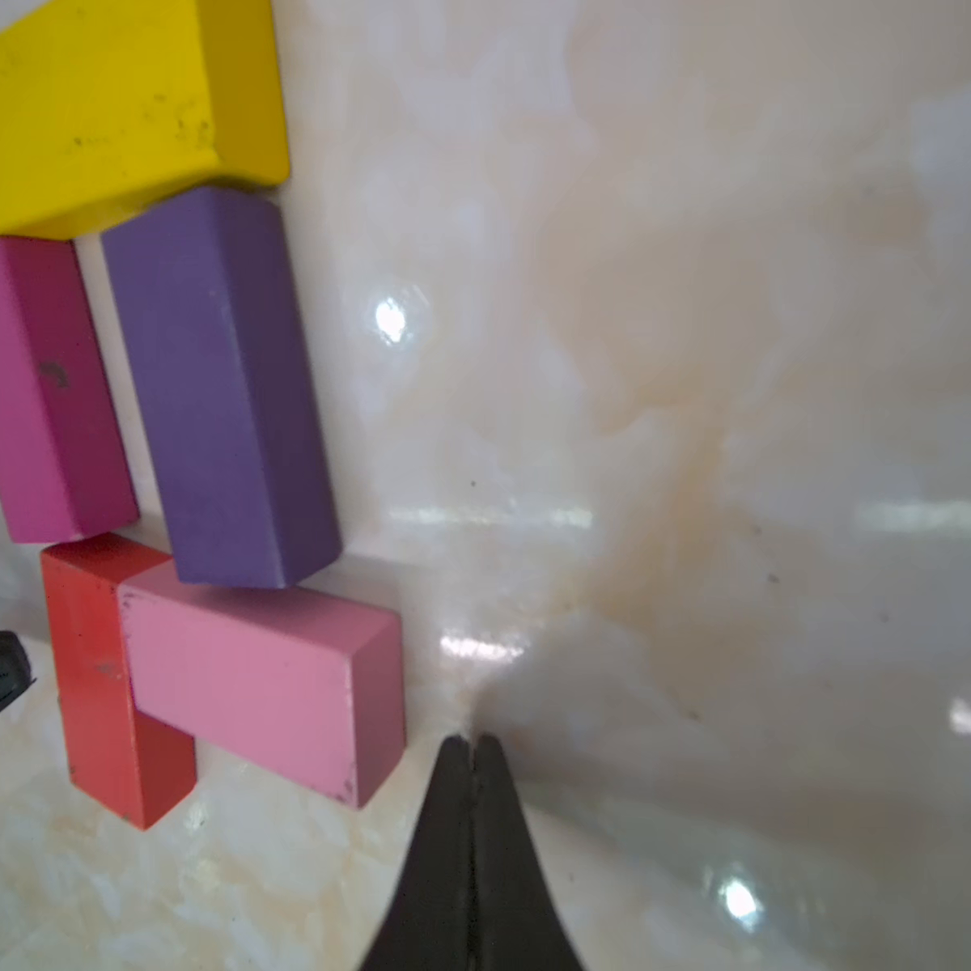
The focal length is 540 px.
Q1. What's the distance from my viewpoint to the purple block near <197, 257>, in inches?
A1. 3.4 in

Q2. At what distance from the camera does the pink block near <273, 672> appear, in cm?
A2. 9.7 cm

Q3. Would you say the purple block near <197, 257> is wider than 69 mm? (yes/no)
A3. No

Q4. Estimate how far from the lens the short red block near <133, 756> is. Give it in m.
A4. 0.124 m

